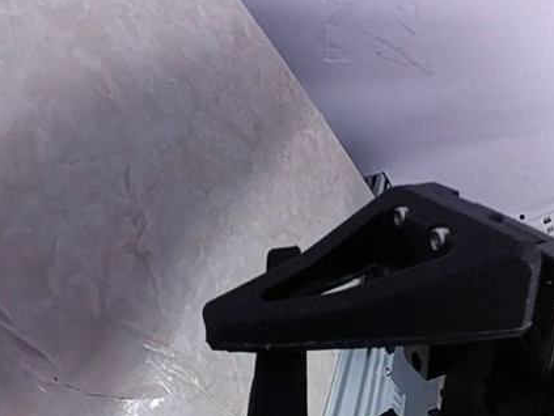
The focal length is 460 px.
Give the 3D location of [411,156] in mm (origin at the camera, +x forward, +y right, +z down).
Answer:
(694, 208, -82)

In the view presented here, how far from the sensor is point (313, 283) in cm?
12.0

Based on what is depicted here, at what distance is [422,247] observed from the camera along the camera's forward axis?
0.391 ft

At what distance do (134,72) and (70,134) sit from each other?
0.309 feet

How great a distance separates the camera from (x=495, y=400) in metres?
0.122

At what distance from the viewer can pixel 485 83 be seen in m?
0.598

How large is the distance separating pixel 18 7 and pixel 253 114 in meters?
0.256

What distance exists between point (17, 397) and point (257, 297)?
0.499ft

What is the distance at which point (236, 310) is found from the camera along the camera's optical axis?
0.349 feet

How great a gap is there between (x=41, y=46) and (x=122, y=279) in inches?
6.58

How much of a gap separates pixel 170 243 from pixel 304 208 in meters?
0.196

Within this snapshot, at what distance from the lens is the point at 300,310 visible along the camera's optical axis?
102 millimetres

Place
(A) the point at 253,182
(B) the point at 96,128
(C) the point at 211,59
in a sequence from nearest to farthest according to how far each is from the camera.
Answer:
(B) the point at 96,128
(A) the point at 253,182
(C) the point at 211,59

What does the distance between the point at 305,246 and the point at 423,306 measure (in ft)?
1.139

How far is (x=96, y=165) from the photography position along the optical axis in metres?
0.278

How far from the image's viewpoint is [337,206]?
0.538m

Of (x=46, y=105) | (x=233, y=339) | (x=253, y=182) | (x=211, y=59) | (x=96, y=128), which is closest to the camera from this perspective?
(x=233, y=339)

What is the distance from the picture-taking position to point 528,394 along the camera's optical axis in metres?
0.115

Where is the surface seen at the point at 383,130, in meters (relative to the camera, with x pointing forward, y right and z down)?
(0.685, 0.160, -0.120)

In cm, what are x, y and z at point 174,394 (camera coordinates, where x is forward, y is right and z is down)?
(25.5, -6.1, 11.0)

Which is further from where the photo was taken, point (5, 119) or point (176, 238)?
point (176, 238)

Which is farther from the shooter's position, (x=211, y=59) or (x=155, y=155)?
(x=211, y=59)

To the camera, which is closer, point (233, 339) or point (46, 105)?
point (233, 339)
